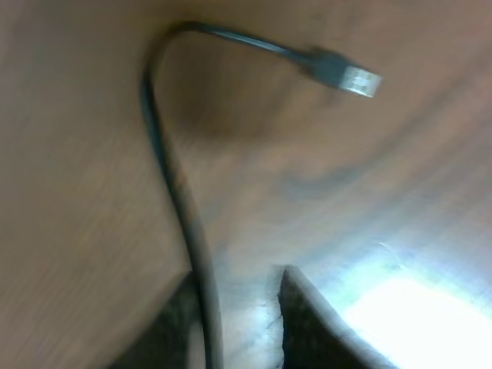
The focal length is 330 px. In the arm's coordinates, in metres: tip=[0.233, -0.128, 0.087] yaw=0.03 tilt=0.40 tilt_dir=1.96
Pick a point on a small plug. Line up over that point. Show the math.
Small plug: pixel (330, 68)
Going straight down, the gripper lands at: (254, 233)
Gap right in the picture ≈ 0.040 m
Gap up in the picture ≈ 0.092 m
Picture right, in the arm's axes = (cos(yaw), sin(yaw)) = (cos(0.03), sin(0.03)) = (1.000, 0.030)
Picture up, in the arm's axes = (-sin(yaw), cos(yaw)) = (-0.030, 1.000)
Move = gap right × picture right + gap up × picture up = 0.040 × (1.000, 0.030) + 0.092 × (-0.030, 1.000) = (0.037, 0.093) m
New position = tip + move = (0.233, -0.128) + (0.037, 0.093) = (0.270, -0.035) m
Distance to move = √(0.037² + 0.093²) = 0.100 m
Already lined up (within 0.02 m)? 0.100 ≥ 0.02, so no
